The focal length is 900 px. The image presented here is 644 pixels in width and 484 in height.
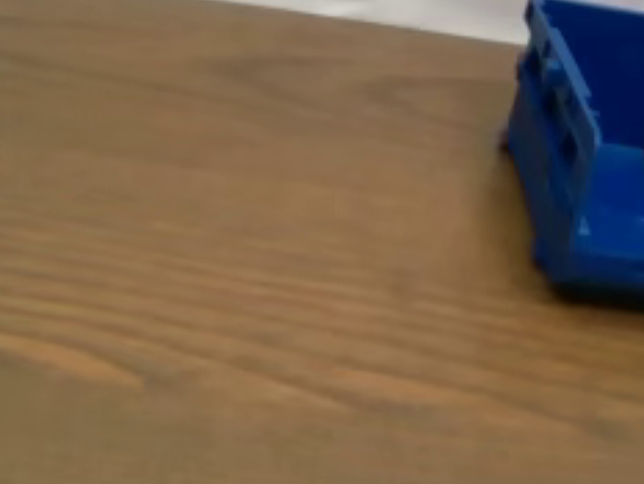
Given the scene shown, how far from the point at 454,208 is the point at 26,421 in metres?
0.229

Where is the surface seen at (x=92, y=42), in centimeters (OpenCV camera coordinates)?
(-13.7, -11.9, 52.6)

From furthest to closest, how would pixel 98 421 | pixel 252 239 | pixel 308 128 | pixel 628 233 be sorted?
pixel 308 128 > pixel 628 233 > pixel 252 239 > pixel 98 421

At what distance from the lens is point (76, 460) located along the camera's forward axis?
29.7cm

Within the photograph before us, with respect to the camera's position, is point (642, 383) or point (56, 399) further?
point (642, 383)

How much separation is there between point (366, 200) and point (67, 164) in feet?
0.475

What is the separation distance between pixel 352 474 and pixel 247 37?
0.334 metres

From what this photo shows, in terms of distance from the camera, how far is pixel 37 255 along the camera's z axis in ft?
1.220

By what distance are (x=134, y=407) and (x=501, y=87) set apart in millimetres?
343

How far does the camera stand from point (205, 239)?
0.397 m

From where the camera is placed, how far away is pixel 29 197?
40.2 cm

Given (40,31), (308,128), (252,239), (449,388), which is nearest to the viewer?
(449,388)

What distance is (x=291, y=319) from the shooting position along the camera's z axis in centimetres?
36.4

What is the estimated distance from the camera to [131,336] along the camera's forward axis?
1.128 feet

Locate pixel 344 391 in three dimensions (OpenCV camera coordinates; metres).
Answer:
(0.008, 0.055, 0.338)

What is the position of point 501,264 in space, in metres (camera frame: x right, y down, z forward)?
(0.082, 0.010, 0.415)

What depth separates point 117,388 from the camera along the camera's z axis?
1.060 feet

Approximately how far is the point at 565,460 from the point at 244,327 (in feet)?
0.422

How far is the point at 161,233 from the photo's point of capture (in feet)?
1.299

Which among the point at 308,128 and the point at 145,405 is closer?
the point at 145,405

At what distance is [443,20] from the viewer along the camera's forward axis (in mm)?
597

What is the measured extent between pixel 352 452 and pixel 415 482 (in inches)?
0.94

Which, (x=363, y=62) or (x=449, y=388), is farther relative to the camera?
(x=363, y=62)
